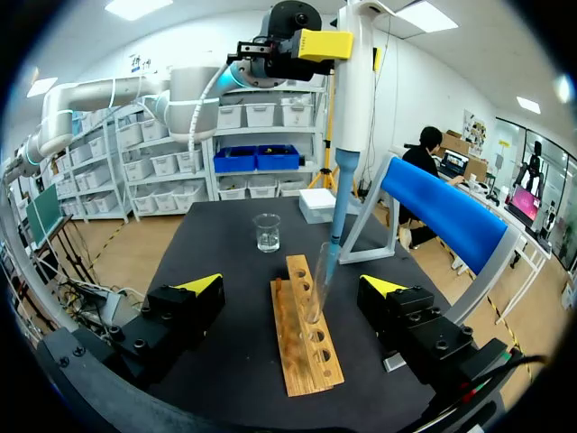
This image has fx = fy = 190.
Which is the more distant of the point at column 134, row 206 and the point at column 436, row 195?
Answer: the point at column 134, row 206
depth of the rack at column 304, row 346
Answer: about 19.8 centimetres
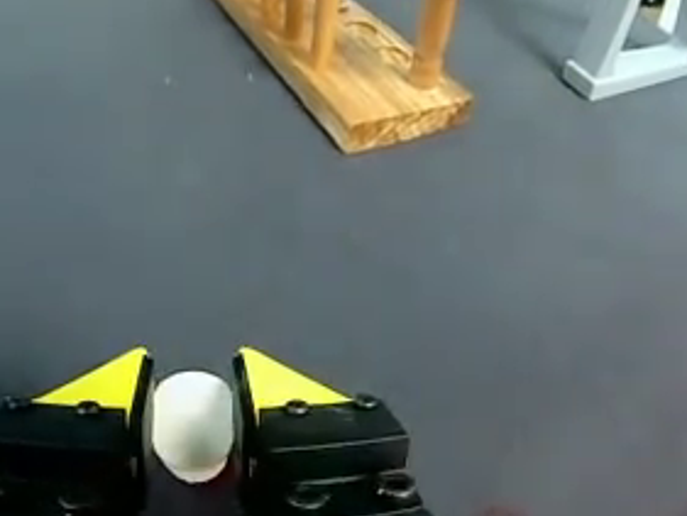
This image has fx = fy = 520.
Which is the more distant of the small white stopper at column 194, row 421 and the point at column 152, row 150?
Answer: the point at column 152, row 150
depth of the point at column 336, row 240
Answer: about 17.9 centimetres
